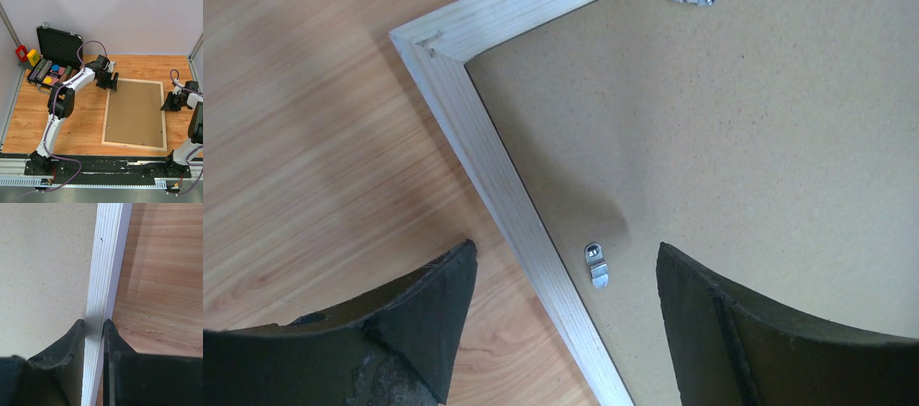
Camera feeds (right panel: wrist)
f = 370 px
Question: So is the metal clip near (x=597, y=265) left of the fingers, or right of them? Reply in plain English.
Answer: The side of the gripper that the metal clip near (x=597, y=265) is on is the right.

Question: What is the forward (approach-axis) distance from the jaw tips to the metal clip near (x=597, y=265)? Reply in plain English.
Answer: The forward distance from the fingertips along the tool axis to the metal clip near (x=597, y=265) is 0.8cm.

